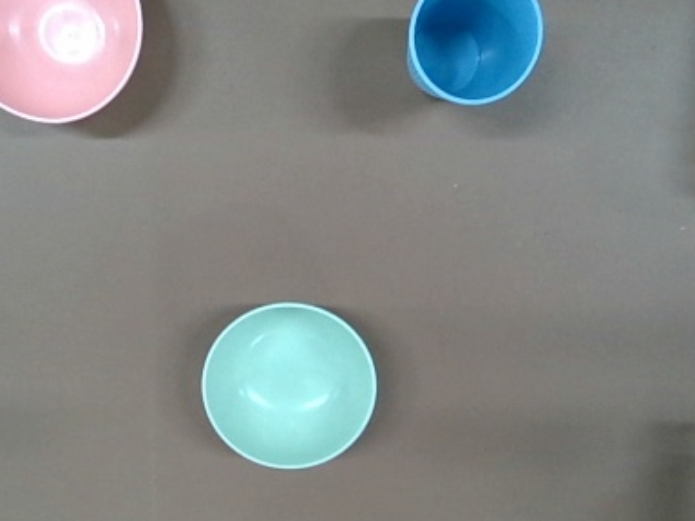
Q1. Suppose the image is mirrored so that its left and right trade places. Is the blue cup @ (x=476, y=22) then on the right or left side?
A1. Left.

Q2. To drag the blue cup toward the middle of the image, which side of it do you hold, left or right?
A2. Left.

